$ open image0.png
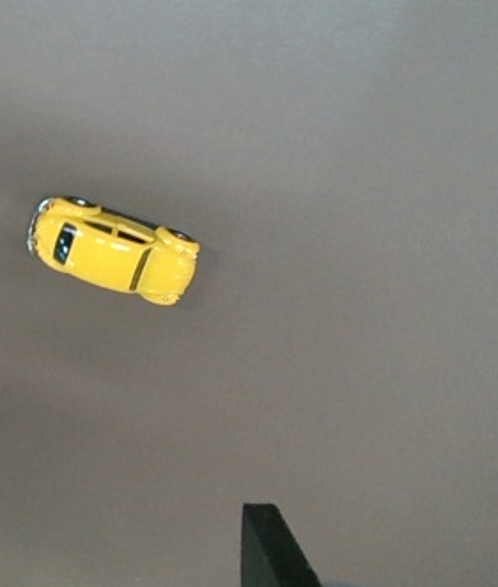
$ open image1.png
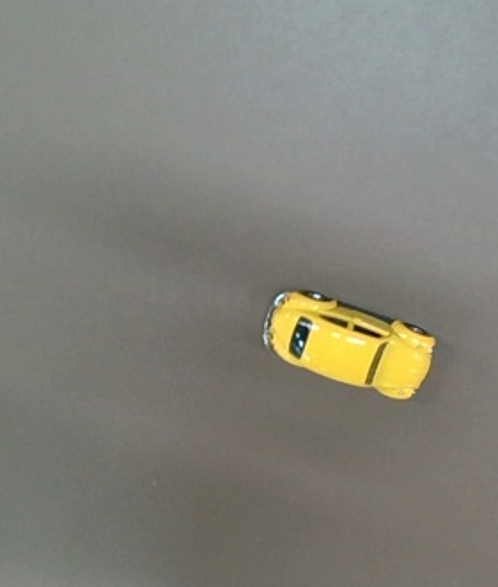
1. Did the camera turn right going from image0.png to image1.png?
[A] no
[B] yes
A
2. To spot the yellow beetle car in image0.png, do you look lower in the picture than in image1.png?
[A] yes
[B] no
B
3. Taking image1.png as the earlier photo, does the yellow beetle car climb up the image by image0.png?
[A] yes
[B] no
A
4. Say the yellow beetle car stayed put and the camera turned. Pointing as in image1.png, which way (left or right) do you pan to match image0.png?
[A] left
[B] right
B
